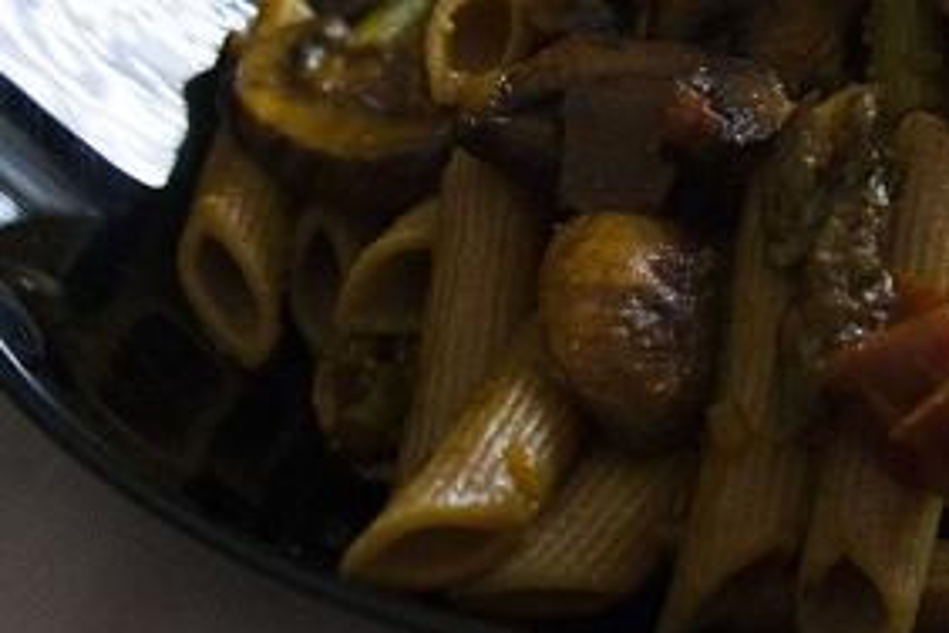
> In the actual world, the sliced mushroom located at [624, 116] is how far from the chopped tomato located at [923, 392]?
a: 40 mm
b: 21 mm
a
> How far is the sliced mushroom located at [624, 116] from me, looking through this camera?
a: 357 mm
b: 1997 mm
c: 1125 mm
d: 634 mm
a
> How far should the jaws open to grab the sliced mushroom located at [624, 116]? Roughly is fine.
16 mm.
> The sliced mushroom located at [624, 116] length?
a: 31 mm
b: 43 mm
a
